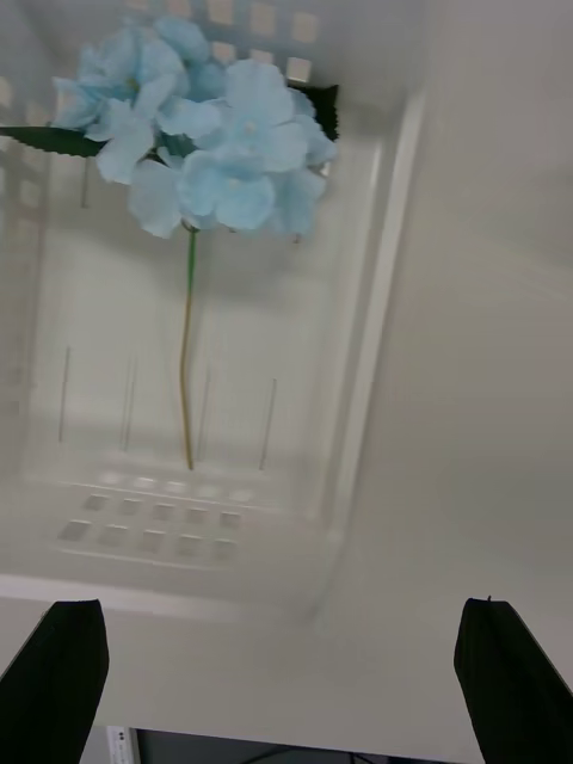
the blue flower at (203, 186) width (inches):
1.3
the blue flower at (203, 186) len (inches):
2.0
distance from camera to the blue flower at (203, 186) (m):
0.250
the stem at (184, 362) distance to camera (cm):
35.9
